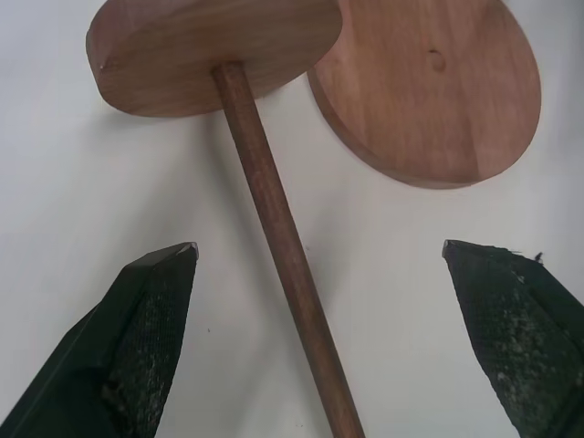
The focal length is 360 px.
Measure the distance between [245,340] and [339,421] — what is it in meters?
0.048

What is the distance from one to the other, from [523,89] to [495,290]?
178 millimetres

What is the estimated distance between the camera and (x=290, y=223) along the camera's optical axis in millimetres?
128

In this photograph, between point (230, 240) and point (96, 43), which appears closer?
point (96, 43)

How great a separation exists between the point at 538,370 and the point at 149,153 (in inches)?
6.02

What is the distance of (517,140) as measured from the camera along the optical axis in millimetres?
196

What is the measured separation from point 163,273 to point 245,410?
0.092 meters

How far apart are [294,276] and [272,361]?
4.7 cm

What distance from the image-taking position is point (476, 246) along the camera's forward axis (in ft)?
0.294

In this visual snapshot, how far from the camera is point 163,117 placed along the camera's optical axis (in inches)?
6.18

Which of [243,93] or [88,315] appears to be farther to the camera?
[243,93]

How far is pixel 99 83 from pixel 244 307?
0.322ft

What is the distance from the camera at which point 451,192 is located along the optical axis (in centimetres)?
19.2

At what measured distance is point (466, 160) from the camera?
18.5cm

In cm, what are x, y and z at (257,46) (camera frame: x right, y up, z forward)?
(-1.2, 5.7, 11.8)

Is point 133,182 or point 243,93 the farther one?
point 133,182

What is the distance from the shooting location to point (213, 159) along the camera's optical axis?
0.164m

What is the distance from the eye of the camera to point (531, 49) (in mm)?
211

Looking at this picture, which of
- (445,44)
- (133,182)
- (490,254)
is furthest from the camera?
(445,44)

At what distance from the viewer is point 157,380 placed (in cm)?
7.2

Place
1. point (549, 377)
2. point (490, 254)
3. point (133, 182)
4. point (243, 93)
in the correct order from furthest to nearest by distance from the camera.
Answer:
point (133, 182)
point (243, 93)
point (490, 254)
point (549, 377)

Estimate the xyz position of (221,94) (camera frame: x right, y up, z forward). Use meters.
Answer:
(-0.025, 0.045, 0.127)

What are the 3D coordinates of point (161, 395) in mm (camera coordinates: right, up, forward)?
(-27, -36, 73)
